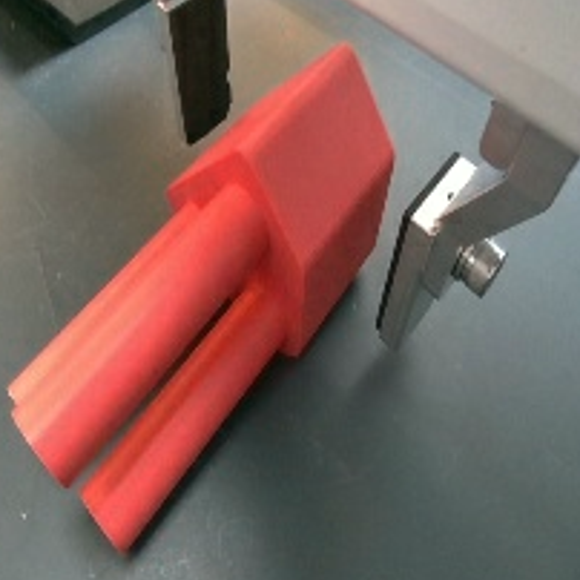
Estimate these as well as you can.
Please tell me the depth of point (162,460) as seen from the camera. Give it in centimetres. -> 10.6 cm.
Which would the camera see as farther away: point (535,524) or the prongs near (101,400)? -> Point (535,524).
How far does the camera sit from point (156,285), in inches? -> 3.7 in.
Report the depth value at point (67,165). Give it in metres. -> 0.169 m.
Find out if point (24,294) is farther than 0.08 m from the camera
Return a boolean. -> True
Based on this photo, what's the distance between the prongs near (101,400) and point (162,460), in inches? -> 1.0 in.
